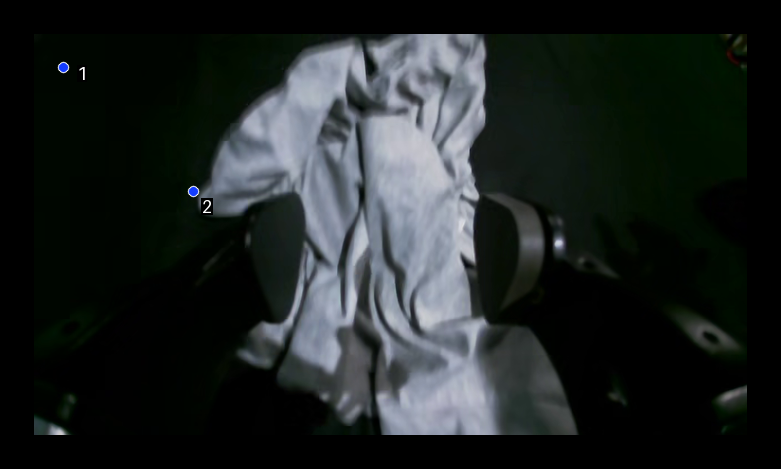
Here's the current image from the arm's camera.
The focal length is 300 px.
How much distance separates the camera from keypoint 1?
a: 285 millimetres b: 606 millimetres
a
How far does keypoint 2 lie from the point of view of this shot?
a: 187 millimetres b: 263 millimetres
b
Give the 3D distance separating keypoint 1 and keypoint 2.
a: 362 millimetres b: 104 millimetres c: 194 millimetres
c
